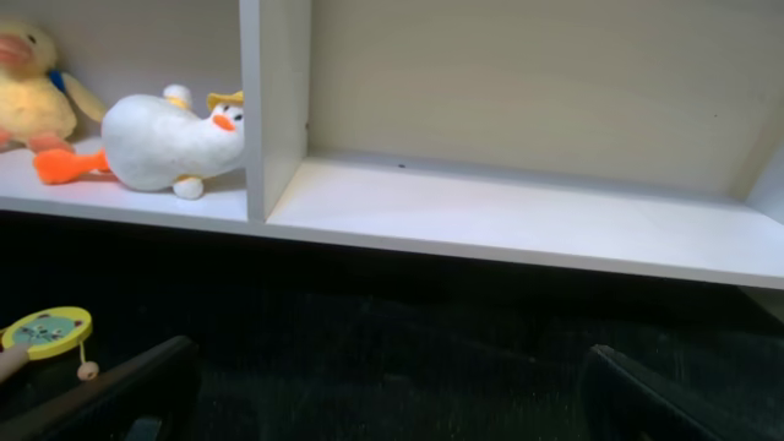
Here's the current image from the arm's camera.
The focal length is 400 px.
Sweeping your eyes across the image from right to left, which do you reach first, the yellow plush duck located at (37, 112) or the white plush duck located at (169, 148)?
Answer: The white plush duck.
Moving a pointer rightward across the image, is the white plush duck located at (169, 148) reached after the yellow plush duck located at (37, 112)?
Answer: Yes.
